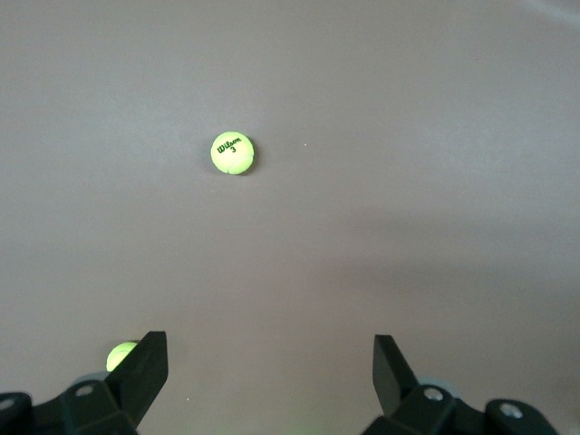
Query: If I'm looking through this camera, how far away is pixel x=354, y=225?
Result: I'd estimate 63.1cm.
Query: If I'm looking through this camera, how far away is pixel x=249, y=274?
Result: I'd estimate 64.2cm.
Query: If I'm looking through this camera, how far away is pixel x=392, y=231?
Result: I'd estimate 63.3cm.
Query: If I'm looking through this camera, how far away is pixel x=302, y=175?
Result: I'd estimate 61.9cm.
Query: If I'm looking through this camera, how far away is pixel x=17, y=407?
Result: I'd estimate 9.5cm.
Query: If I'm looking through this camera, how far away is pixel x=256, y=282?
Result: I'd estimate 64.4cm.
